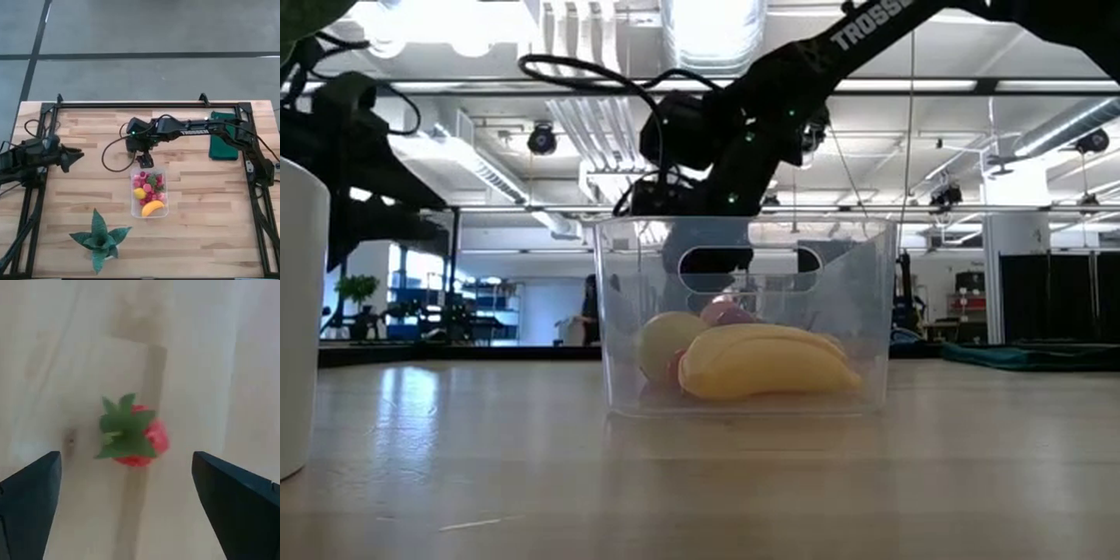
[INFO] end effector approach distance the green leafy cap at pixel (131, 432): 2.4 cm.
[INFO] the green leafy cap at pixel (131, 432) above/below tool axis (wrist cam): Up 0.4 cm.
